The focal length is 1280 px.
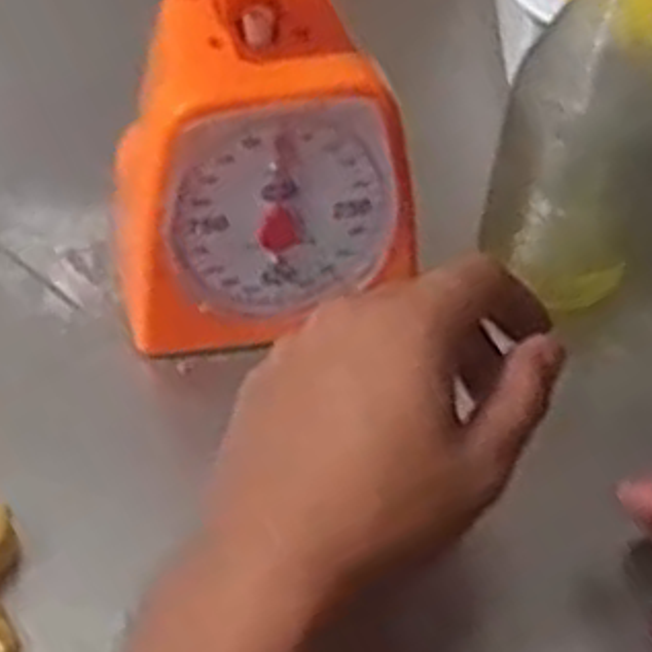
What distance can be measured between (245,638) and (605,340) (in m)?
0.27

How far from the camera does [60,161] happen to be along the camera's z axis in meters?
0.61

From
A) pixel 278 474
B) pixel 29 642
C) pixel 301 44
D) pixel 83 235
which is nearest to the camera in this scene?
pixel 278 474

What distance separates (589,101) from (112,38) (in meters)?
0.26

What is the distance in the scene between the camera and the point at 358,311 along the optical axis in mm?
412

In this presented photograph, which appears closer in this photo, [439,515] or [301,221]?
[439,515]

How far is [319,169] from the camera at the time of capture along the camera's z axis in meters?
0.52

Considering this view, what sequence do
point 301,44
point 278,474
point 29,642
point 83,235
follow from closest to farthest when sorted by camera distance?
point 278,474
point 29,642
point 301,44
point 83,235

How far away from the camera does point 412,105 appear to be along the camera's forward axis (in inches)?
30.07

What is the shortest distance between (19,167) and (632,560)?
13.10 inches

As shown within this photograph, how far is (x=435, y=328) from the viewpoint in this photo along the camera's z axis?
1.330 feet

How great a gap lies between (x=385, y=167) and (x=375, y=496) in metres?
0.18

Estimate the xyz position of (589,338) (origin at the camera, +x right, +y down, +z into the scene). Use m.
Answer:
(0.114, 0.006, 0.564)

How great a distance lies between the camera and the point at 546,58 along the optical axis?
1.680ft

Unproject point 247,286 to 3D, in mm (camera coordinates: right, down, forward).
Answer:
(-33, -16, 537)

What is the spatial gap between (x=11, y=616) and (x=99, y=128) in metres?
0.27

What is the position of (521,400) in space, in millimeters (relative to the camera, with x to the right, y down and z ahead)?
(63, 24, 418)

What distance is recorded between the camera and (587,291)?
57.0 cm

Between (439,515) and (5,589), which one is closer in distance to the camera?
(439,515)

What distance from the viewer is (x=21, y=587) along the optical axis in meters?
0.46

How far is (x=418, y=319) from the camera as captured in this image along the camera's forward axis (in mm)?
404

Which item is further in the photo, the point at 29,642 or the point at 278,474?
the point at 29,642

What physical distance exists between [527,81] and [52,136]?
0.768 ft
